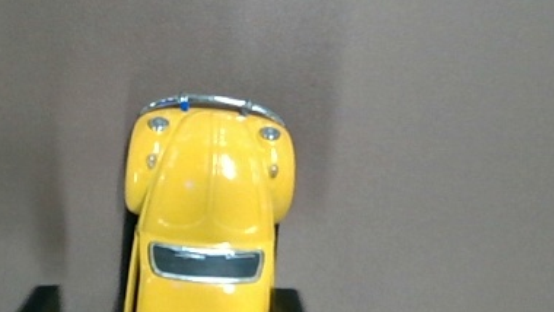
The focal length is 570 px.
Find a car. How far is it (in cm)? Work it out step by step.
Location: (209, 187)
Edge pixels: (128, 272), (273, 283)
Apparent size = sqrt((273 - 128)^2 + (283 - 272)^2) = 145 px
Physical size ≈ 3.6 cm
Depth = focal length * physical size / apparent size = 570 * 3.6 / 145 = 14.2 cm
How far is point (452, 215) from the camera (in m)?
0.18
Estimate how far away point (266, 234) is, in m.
0.14
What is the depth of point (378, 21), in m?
0.17
